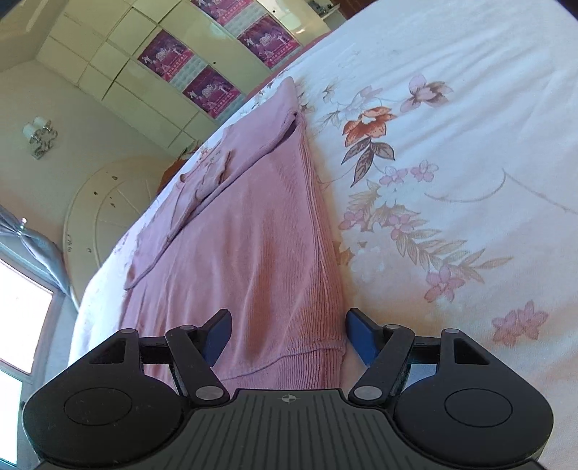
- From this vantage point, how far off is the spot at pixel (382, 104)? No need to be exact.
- The depth is 0.23 m.
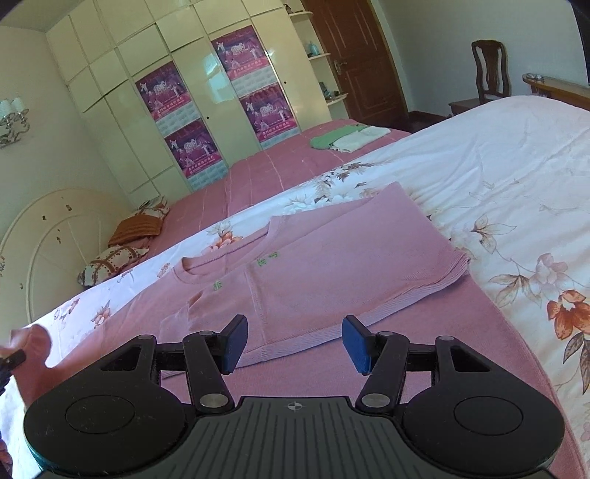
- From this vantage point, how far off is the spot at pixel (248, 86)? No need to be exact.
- The depth is 2.11 m.
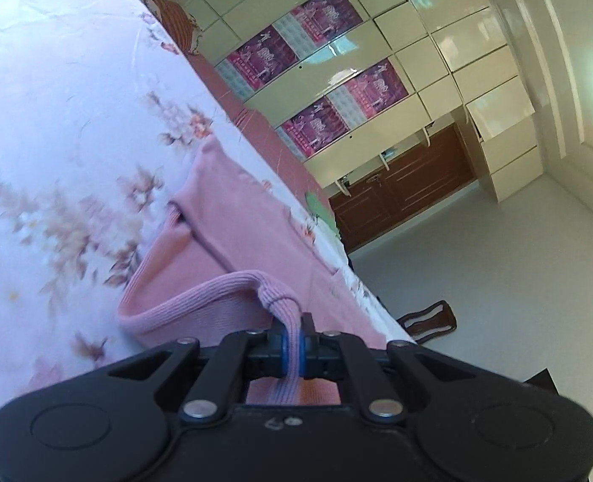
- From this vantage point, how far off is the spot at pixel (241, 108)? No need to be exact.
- The depth is 1.87 m.
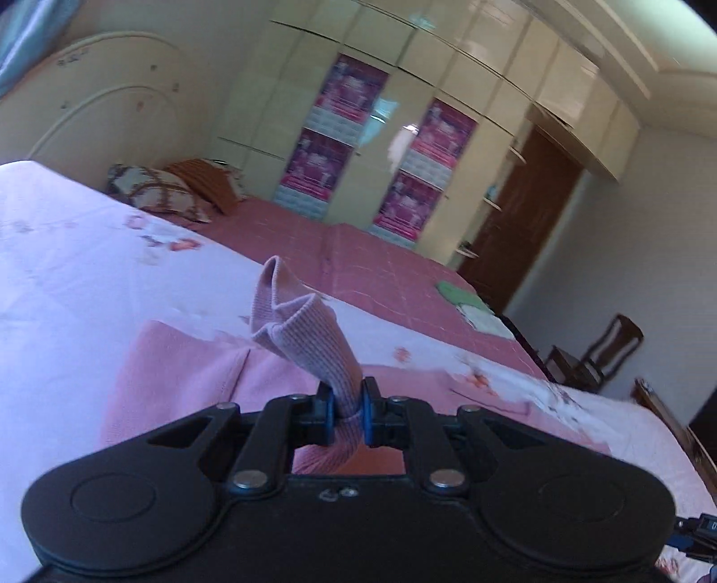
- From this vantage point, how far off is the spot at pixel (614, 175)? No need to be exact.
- The depth is 2.38 m.
